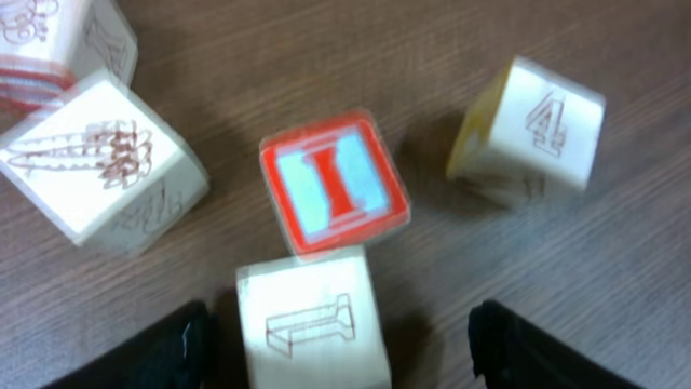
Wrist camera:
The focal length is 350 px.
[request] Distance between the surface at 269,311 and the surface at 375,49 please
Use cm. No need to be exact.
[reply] 11 centimeters
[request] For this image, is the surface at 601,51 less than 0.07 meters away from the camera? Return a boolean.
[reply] false
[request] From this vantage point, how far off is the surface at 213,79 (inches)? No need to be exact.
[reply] 5 inches
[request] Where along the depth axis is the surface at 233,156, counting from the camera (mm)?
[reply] 120 millimeters
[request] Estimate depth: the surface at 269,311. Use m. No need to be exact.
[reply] 0.08 meters
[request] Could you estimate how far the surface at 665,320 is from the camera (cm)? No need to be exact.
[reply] 13 centimeters
